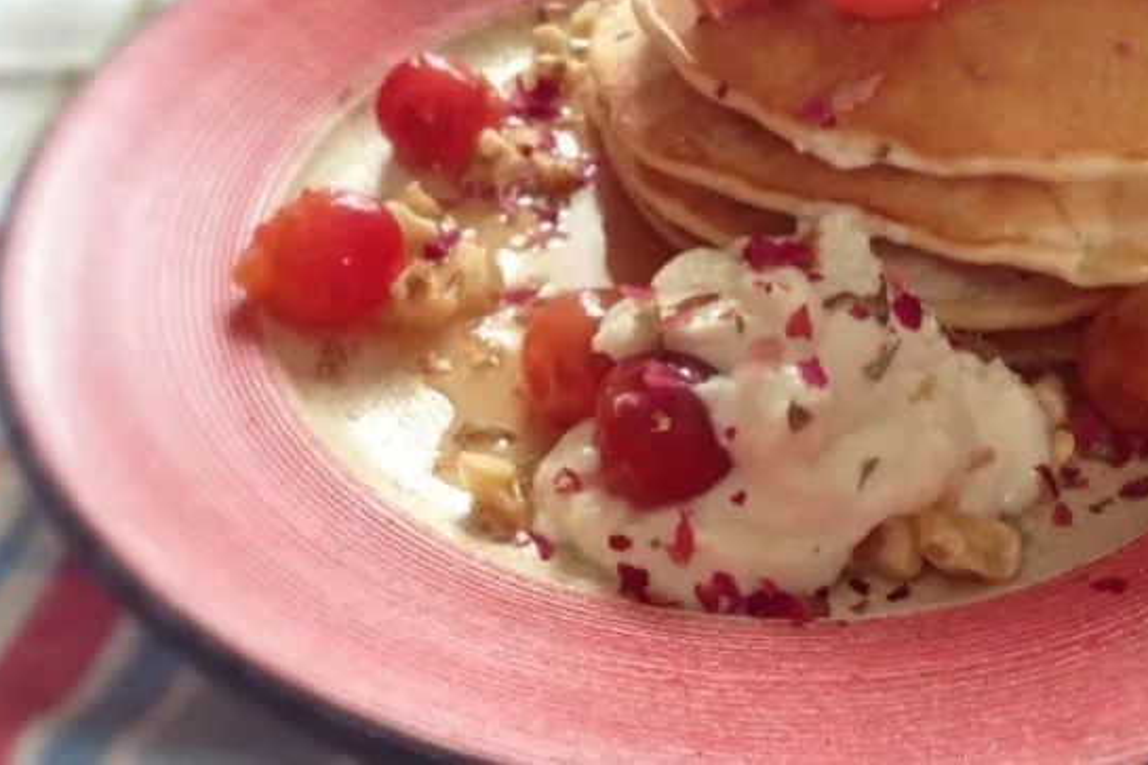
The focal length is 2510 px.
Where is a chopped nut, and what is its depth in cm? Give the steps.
Pixel: (447, 287)
Endpoints: (394, 308), (498, 266)
Apparent size = √((498 - 394)² + (308 - 266)²) = 112 px
True size ≈ 1.7 cm
Depth = focal length × true size / apparent size = 2510 × 1.7 / 112 = 38.1 cm
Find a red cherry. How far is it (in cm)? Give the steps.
Pixel: (323, 260)
Endpoints: (241, 287), (401, 234)
Apparent size = √((401 - 241)² + (287 - 234)²) = 169 px
True size ≈ 2.5 cm
Depth = focal length × true size / apparent size = 2510 × 2.5 / 169 = 37.1 cm
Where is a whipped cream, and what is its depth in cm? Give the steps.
Pixel: (801, 420)
Endpoints: (536, 487), (1007, 369)
Apparent size = √((1007 - 536)² + (487 - 369)²) = 486 px
True size ≈ 6.4 cm
Depth = focal length × true size / apparent size = 2510 × 6.4 / 486 = 33.1 cm
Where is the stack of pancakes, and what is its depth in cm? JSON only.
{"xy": [995, 127], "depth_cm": 34.6}
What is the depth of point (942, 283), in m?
0.36
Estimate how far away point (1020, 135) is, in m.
0.34
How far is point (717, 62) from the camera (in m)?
0.36
